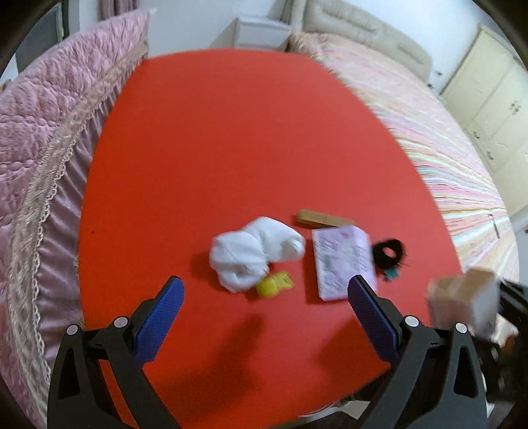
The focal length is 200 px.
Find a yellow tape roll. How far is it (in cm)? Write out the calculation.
Pixel: (274, 284)
Edges: (257, 292), (290, 277)
Size in the image = sqrt((290 - 257)^2 + (292 - 277)^2) = 36 px
True size ≈ 2.9 cm
Depth = focal length * true size / size in the image = 200 * 2.9 / 36 = 16.1 cm
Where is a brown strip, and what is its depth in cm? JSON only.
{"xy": [322, 219], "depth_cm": 19.3}
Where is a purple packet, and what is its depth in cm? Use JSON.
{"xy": [342, 264], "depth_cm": 16.6}
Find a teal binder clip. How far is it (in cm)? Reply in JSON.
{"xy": [393, 273], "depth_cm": 18.7}
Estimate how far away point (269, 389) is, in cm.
12.7
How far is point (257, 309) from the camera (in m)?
0.16
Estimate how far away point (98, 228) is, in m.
0.15
